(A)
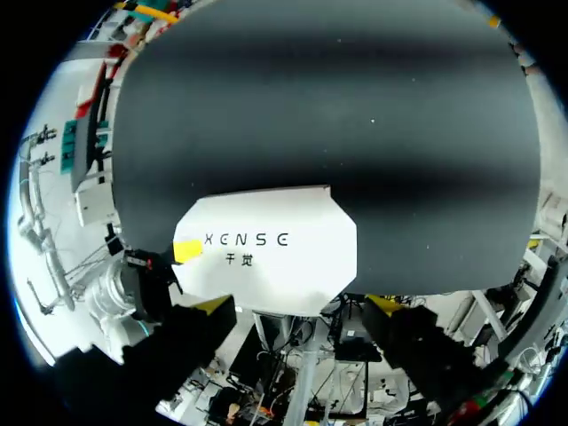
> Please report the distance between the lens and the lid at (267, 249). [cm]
21.5
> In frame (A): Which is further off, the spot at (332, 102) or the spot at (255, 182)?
spot at (255, 182)
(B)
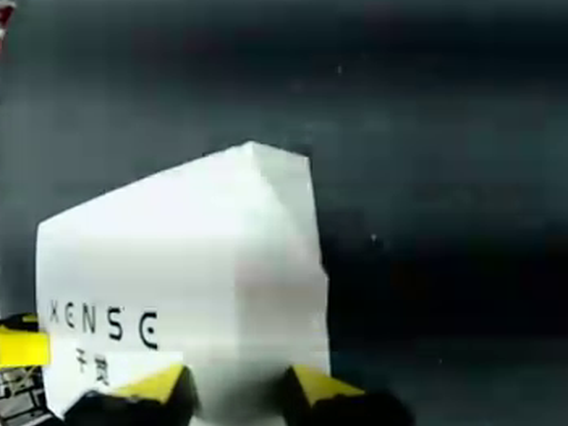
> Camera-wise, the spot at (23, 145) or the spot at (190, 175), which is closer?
spot at (190, 175)
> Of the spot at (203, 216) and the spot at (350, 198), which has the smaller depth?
spot at (203, 216)
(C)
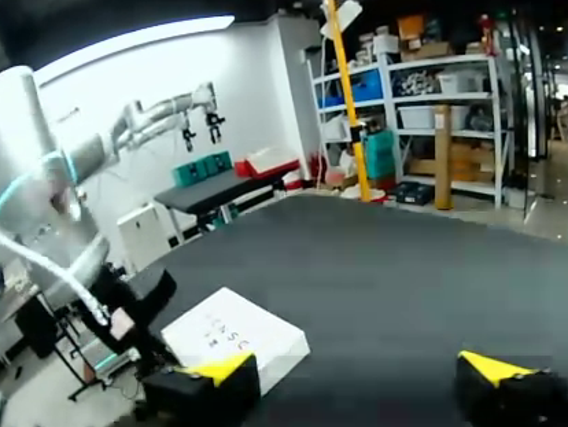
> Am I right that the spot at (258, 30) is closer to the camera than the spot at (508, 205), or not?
No
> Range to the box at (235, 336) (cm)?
36.5
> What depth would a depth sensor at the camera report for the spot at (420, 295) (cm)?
38.6
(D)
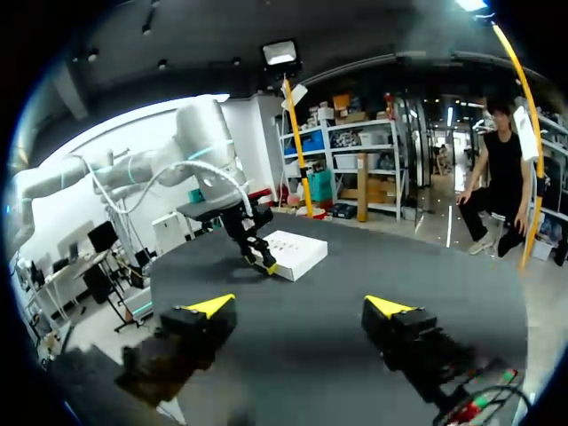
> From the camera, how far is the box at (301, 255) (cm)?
47.3
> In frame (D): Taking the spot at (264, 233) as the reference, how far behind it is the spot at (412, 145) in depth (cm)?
113.1
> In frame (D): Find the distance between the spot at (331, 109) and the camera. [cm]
255.4
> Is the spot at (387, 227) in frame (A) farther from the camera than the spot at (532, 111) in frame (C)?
No
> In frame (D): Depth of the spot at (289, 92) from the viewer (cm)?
106.3
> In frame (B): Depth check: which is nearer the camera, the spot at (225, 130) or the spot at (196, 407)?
spot at (196, 407)
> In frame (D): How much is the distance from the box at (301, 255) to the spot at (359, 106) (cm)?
262.8
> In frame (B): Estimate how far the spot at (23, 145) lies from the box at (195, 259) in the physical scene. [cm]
40.1
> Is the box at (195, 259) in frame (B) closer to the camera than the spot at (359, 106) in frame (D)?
Yes
